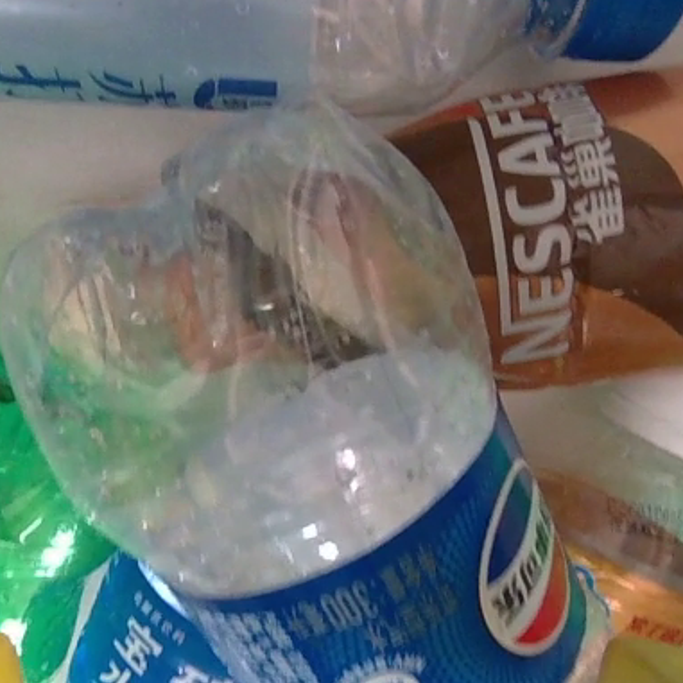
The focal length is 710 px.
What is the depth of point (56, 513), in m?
0.14
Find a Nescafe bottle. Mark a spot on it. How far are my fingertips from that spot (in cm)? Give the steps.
Where the fingertips would meet: pixel (313, 669), depth ≈ 9.4 cm
Nescafe bottle: pixel (628, 237), depth ≈ 11.5 cm
Ahead = object depth − fingertip depth = 11.5 − 9.4 = 2.1 cm
Right of the fingertips ≈ 5.2 cm
Down from the fingertips ≈ -6.3 cm
Total distance = √(ahead² + right² + down²) = √(2.1² + 5.2² + (-6.3)²) = 8.4 cm
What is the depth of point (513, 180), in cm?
11.7
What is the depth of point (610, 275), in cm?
11.7
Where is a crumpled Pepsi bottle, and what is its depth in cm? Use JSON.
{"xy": [341, 526], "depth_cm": 8.0}
